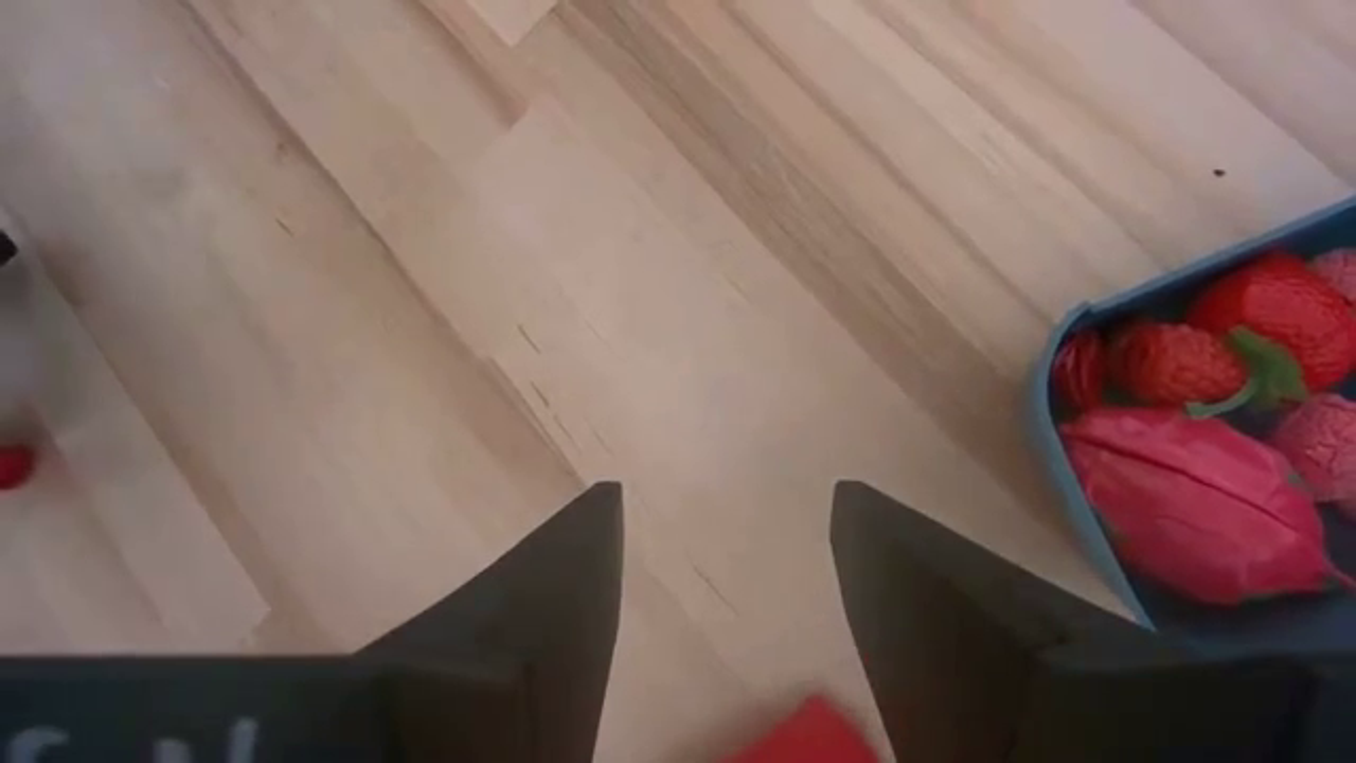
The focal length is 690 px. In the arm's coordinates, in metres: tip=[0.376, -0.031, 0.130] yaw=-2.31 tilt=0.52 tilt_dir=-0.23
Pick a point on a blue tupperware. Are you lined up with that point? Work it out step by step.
Blue tupperware: pixel (1297, 624)
Where the gripper would land: (807, 473)
Offset right in the image ≈ 0.126 m
Offset up in the image ≈ -0.036 m
Image right, in the arm's axes = (cos(yaw), sin(yaw)) = (cos(-2.31), sin(-2.31)) = (-0.674, -0.739)
Image up, in the arm's axes = (-sin(yaw), cos(yaw)) = (0.739, -0.674)
Move = offset right × image right + offset up × image up = 0.126 × (-0.674, -0.739) + (-0.036) × (0.739, -0.674) = (-0.112, -0.069) m
Goal = tip + move = (0.376, -0.031) + (-0.112, -0.069) = (0.264, -0.100) m
Distance to move = √((-0.112)² + (-0.069)²) = 0.132 m
Lined up (within 0.02 m)? 0.132 ≥ 0.02, so no
